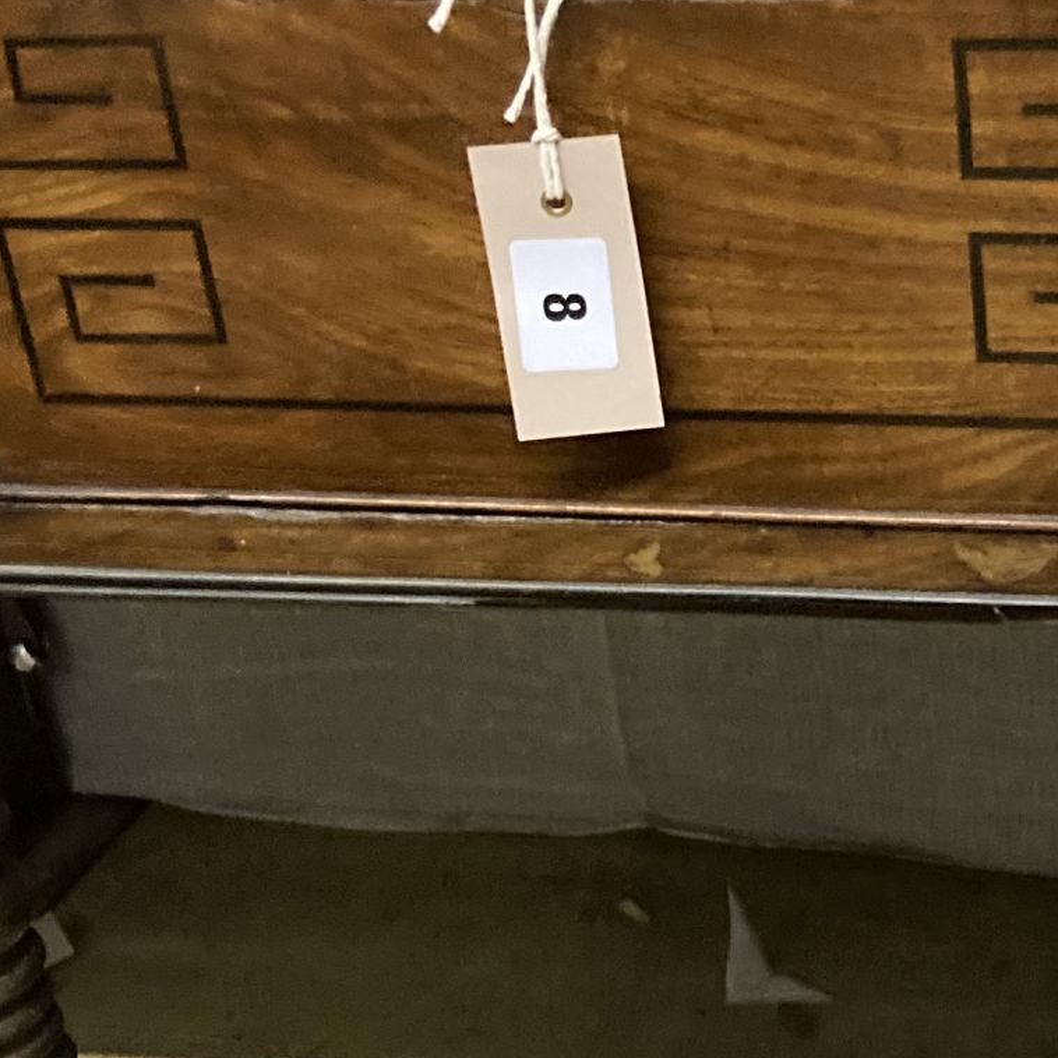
- How far does the paper auction tag lie from the point of view of this shot (inches)? No need to be exact.
- Approximately 38 inches
- What's the camera depth reading for pixel (937, 459) (inches)? No need to be exact.
- Approximately 38 inches
- How much distance lies between pixel (679, 0) and pixel (902, 557), point to point (inches)? No need to be exact.
- Approximately 6 inches
